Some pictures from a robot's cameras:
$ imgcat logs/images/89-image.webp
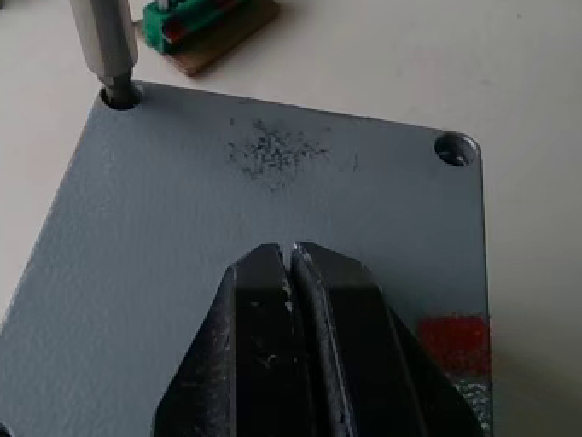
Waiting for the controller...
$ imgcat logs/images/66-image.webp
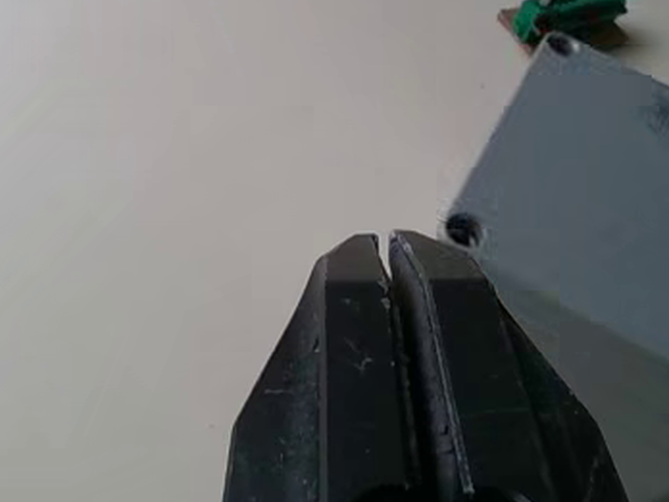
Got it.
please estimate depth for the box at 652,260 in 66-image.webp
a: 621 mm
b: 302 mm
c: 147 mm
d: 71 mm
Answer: c
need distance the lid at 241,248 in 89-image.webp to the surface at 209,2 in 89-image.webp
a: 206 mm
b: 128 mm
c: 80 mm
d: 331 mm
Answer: b
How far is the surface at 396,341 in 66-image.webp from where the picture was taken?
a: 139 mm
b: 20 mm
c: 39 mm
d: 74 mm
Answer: d
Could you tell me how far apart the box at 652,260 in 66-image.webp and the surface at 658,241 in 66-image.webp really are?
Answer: 5 mm
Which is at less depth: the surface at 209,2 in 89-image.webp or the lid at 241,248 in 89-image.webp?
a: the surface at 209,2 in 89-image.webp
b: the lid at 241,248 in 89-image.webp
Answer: b
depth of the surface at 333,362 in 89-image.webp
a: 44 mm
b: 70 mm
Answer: b
